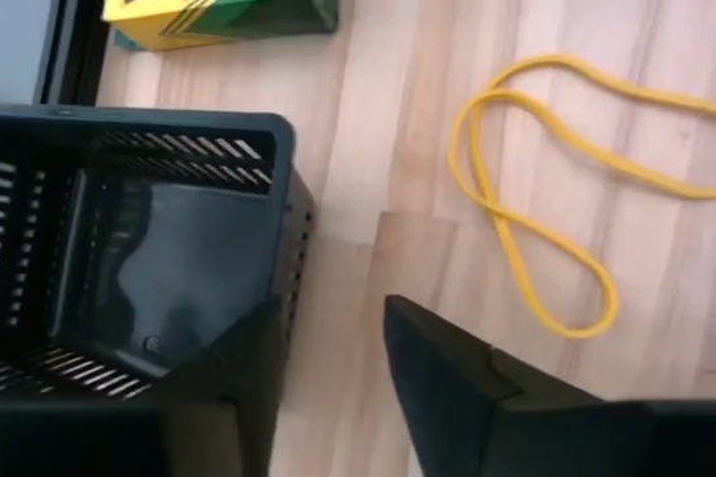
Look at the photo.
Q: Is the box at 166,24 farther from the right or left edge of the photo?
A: Right
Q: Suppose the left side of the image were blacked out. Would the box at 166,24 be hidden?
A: Yes
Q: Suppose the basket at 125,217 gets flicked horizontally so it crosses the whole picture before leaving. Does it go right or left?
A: Right
